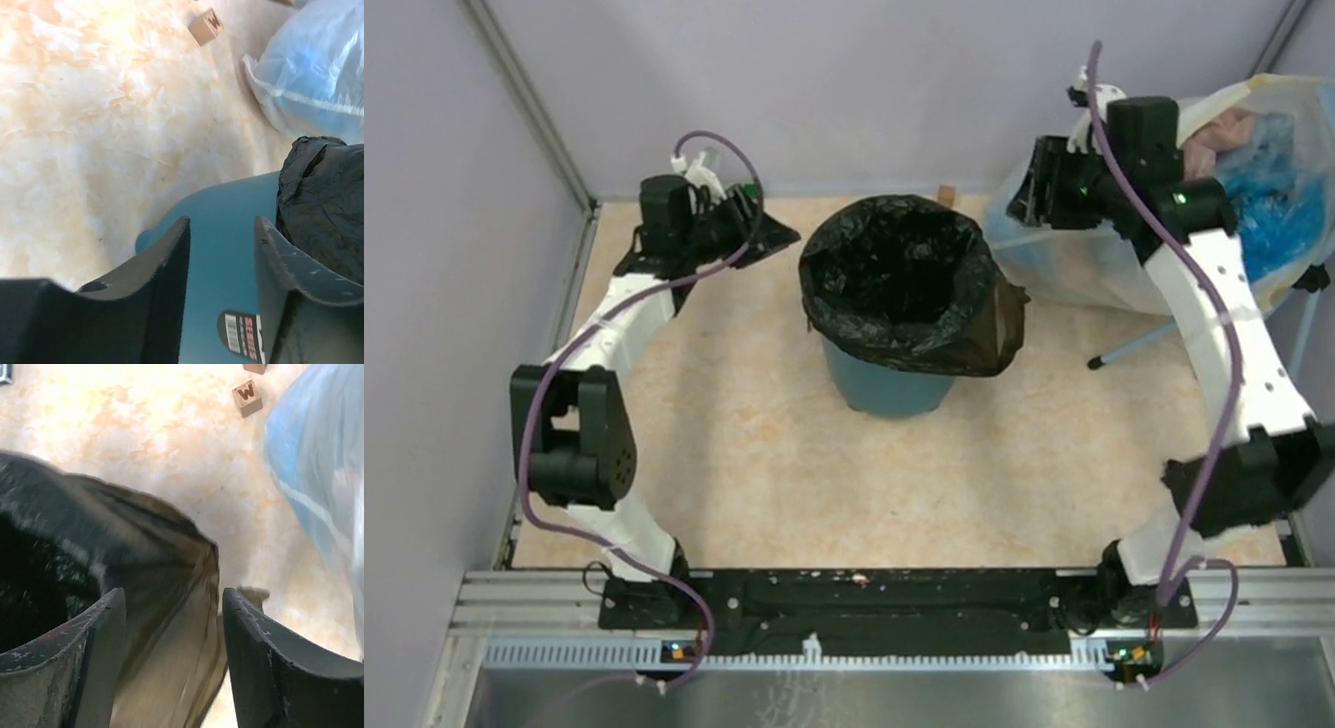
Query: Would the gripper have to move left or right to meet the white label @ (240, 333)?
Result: To bring the tool in line with the white label @ (240, 333), nudge it right.
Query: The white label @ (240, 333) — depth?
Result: The camera is separated from the white label @ (240, 333) by 20.4 cm.
